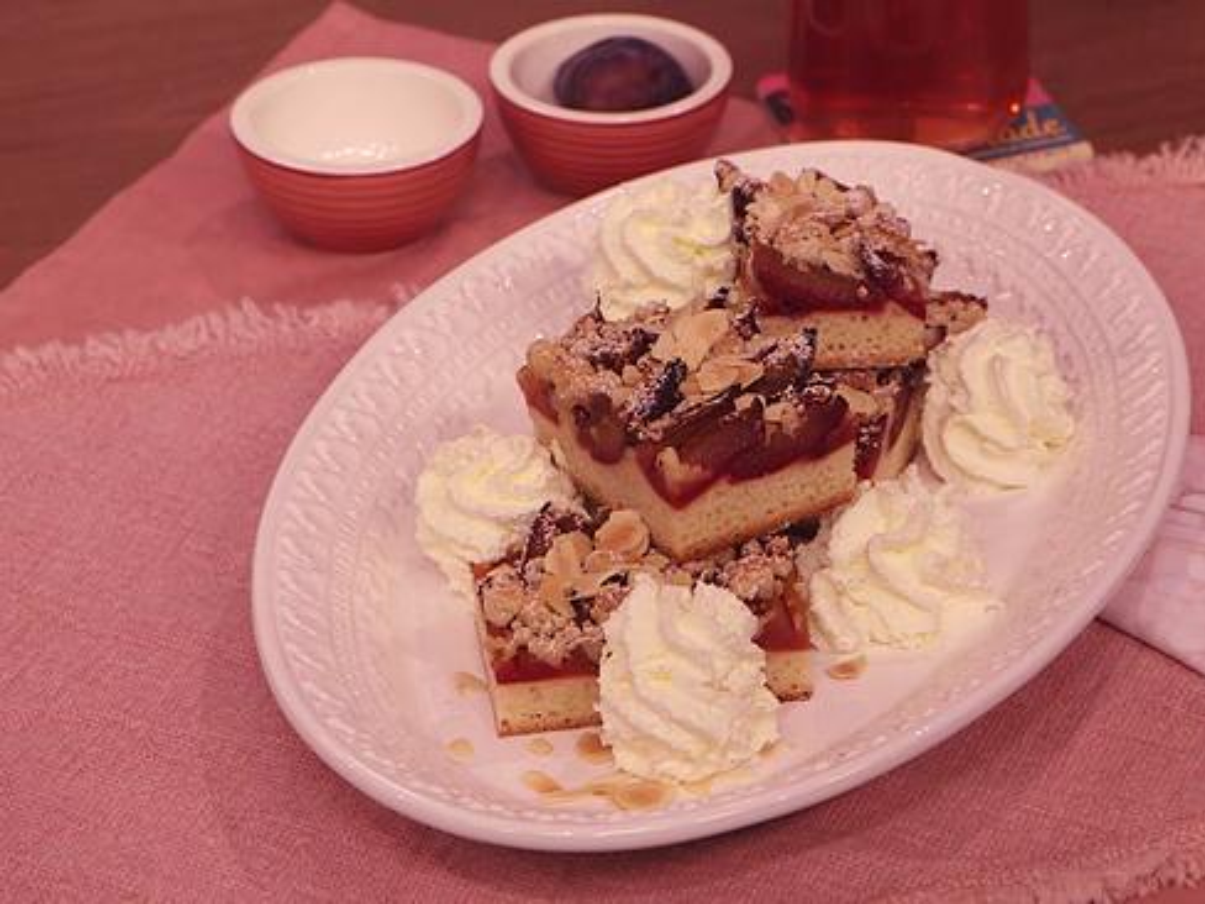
**Question:** The plum crumble cake slice at (586,594): how long?
**Answer:** 10.0 centimetres.

**Question:** Would the whipped cream swirl at (682,682) make it through a 2 centimetres-wide passage? Answer yes or no.
**Answer:** No.

**Question:** open gripper how much for the cake slice at (695,423)?
**Answer:** 7.9 centimetres.

